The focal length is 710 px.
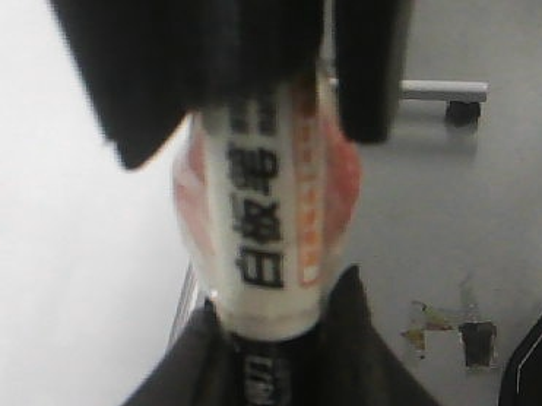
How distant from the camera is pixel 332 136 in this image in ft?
0.30

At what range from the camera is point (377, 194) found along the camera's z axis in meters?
1.17

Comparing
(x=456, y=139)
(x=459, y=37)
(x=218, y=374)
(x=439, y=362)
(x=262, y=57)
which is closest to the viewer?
(x=262, y=57)

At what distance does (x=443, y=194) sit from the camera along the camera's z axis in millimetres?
1143

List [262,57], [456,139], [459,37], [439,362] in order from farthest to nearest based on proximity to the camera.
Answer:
[459,37]
[456,139]
[439,362]
[262,57]

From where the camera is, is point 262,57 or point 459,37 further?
point 459,37

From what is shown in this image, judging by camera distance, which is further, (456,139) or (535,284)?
(456,139)

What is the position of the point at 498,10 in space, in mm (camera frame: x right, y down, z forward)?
(405, -342, 1273)

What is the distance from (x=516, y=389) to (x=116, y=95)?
937mm

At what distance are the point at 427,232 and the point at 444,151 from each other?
14.9cm

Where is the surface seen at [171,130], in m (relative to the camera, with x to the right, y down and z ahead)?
(-0.012, -0.009, 0.085)

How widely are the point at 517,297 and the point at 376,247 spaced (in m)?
0.22

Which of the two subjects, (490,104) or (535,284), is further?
(490,104)

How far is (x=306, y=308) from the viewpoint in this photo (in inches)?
3.78

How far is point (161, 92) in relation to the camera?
0.264 ft

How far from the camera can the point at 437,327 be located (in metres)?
1.05

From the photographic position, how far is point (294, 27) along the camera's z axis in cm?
7.6

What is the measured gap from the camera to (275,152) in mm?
82

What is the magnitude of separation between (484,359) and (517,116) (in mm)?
410

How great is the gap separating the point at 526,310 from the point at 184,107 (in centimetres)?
103.3

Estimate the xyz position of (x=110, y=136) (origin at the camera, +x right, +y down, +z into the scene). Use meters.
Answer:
(-0.018, -0.008, 0.081)

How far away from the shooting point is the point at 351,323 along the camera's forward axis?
103 millimetres
